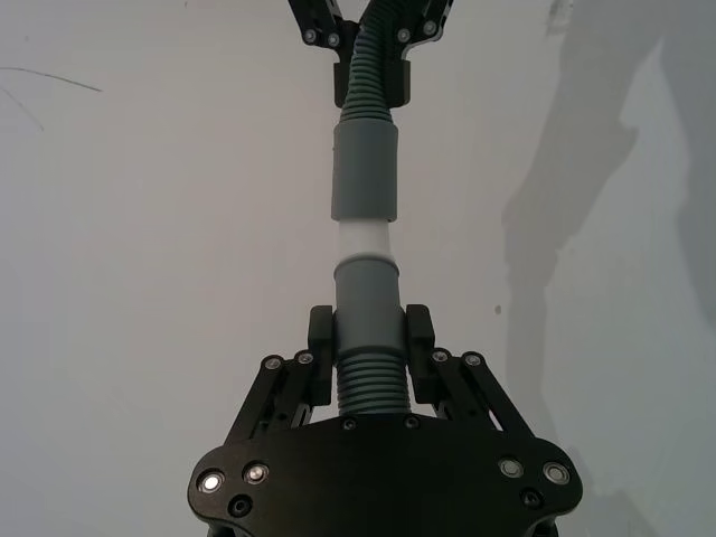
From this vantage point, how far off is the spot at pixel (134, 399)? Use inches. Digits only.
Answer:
15.6
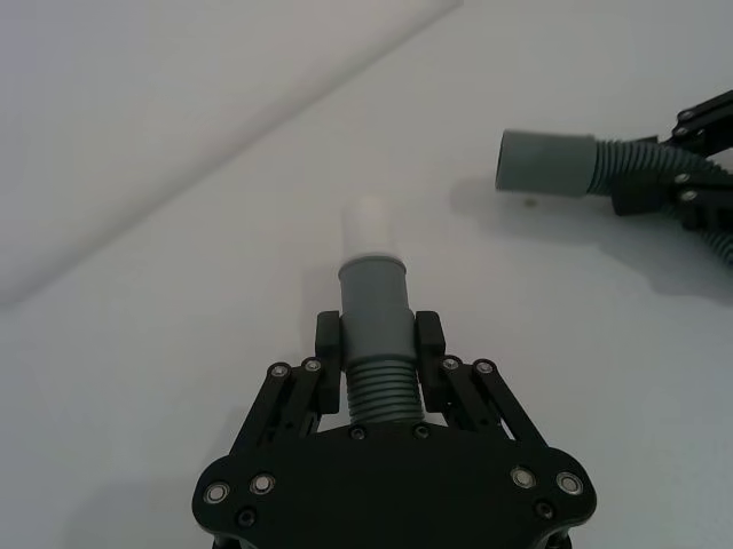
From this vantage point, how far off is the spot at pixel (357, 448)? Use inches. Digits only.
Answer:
3.8
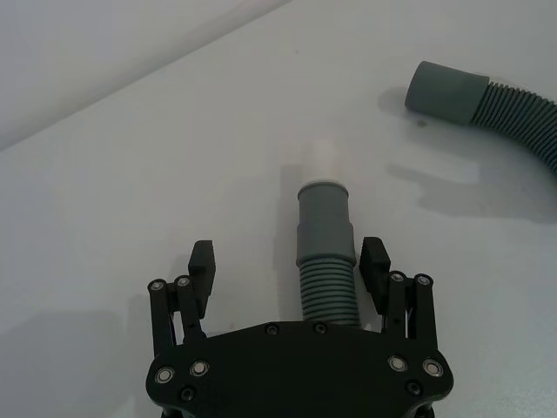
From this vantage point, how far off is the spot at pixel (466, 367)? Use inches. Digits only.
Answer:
5.2
